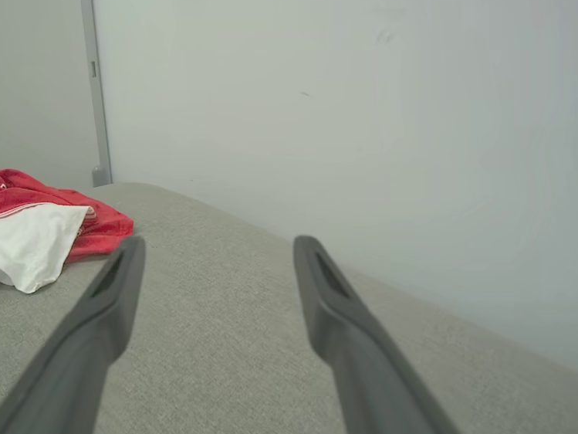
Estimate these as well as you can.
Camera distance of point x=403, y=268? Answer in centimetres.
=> about 62.7 cm
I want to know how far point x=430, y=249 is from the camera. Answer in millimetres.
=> about 599 mm
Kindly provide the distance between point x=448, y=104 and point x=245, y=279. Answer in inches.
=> about 13.8 in
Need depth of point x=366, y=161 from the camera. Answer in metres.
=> about 0.609 m
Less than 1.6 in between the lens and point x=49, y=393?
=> no
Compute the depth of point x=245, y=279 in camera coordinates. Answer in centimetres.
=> about 41.0 cm
